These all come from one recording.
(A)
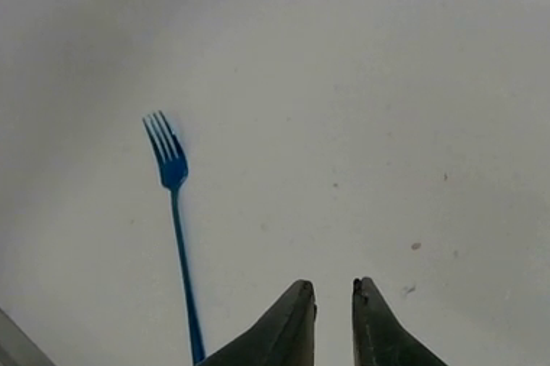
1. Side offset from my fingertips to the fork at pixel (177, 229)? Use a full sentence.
I need to move sideways to line up with the fork at pixel (177, 229), and the move is 12.0 cm left.
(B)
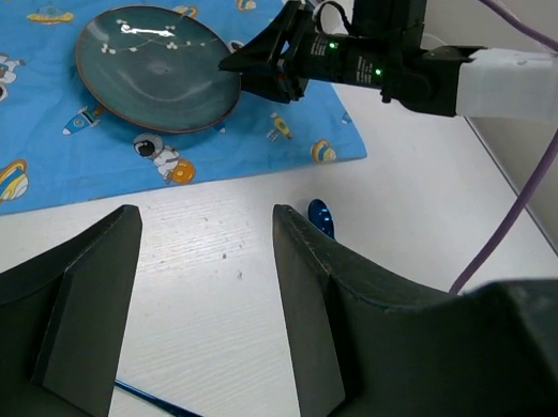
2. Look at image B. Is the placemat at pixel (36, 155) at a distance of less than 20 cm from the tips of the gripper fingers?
No.
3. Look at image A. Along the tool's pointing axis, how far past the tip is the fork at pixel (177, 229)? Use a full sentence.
Along where the gripper points, the separation between its tips and the fork at pixel (177, 229) is 17.7 cm.
